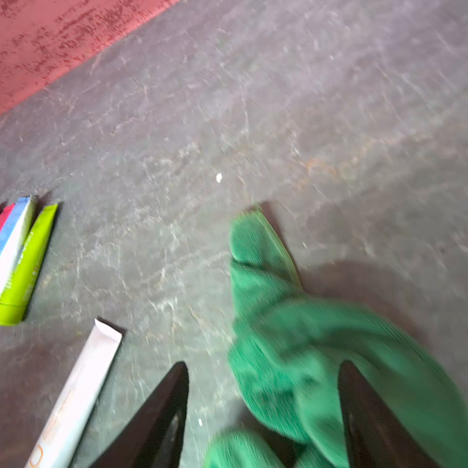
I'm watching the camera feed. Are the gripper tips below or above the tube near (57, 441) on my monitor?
above
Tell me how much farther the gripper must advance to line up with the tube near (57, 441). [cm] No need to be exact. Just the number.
8
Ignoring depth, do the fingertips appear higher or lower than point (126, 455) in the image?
higher
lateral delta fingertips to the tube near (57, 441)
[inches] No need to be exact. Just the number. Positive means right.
-8
